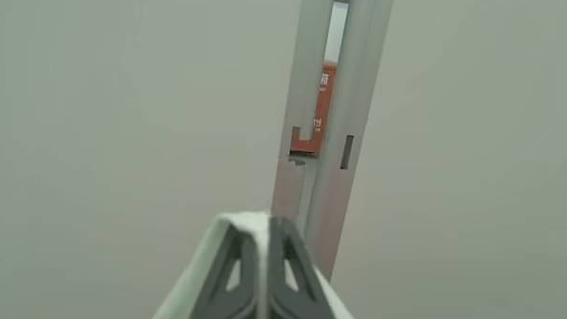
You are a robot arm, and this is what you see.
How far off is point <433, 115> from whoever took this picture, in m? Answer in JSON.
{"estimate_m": 0.479}
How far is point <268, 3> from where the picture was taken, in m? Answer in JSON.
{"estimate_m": 0.413}
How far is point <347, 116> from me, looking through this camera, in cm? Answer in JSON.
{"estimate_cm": 45.4}
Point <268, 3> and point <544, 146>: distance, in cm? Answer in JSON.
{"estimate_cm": 34.2}
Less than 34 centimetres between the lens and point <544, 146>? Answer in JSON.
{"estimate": false}
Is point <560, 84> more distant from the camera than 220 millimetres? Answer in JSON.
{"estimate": true}
